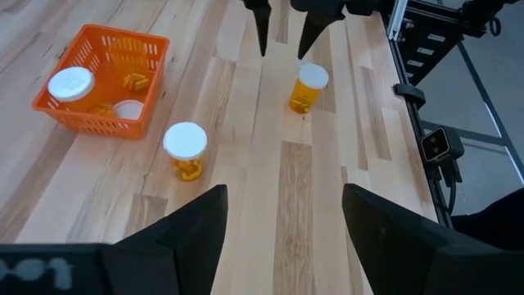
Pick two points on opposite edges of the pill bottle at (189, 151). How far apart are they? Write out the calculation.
Real size ≈ 3.8 cm
Opposite edges: (166, 151), (204, 151)
Size in pixels = 204 − 166 = 38 px
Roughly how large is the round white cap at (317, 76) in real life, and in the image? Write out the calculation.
Real size ≈ 4.2 cm
Opposite edges: (300, 72), (328, 80)
Size in pixels = √((328 − 300)² + (80 − 72)²) = 29 px
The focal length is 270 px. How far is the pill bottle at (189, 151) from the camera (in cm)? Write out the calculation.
Distance = focal length × real size ÷ size in pixels = 270 × 3.8 ÷ 38 = 27.0 cm
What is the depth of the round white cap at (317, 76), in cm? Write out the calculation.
Distance = focal length × real size ÷ size in pixels = 270 × 4.2 ÷ 29 = 39.1 cm
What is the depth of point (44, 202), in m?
0.282
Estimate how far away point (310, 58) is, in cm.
50.2
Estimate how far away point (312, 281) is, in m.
0.295
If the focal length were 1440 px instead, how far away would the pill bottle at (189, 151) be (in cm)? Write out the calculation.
Distance = focal length × real size ÷ size in pixels = 1440 × 3.8 ÷ 38 = 144.0 cm
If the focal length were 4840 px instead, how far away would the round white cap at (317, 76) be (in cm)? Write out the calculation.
Distance = focal length × real size ÷ size in pixels = 4840 × 4.2 ÷ 29 = 701.0 cm
